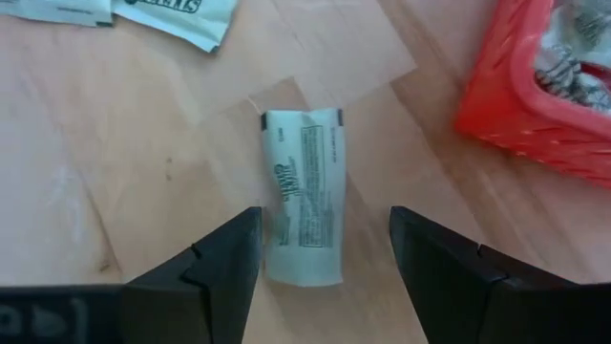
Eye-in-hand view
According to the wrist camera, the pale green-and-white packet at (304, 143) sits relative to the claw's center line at 0.026 meters up.
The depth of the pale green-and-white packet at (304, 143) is 0.111 meters.
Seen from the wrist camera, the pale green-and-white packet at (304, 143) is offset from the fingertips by 0.011 meters left.
